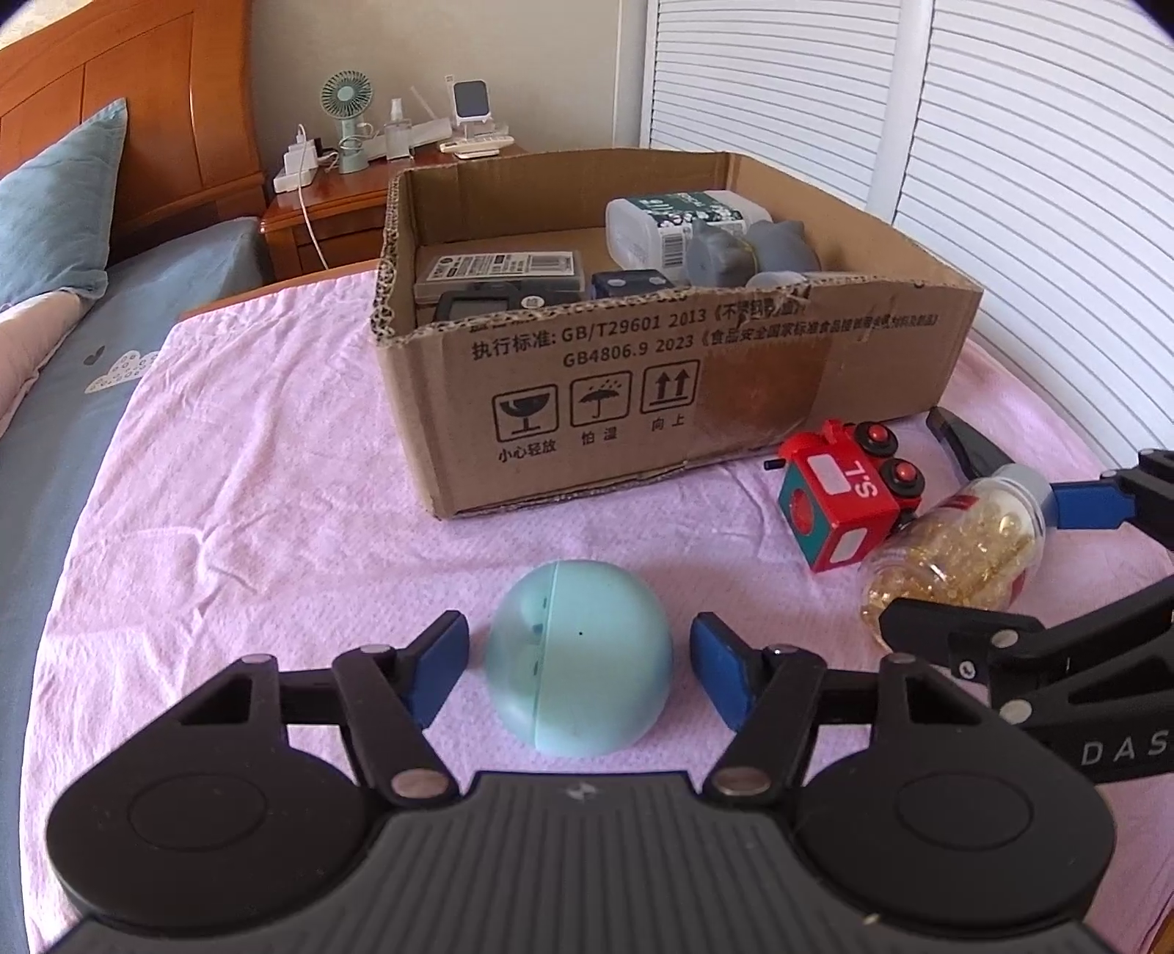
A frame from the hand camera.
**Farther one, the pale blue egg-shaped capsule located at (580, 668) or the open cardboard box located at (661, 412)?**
The open cardboard box.

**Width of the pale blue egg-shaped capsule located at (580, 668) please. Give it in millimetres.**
~47 millimetres.

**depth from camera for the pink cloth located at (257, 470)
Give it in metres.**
~0.208 metres.

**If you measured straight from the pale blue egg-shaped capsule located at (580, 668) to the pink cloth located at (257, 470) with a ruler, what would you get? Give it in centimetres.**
~17.1 centimetres.

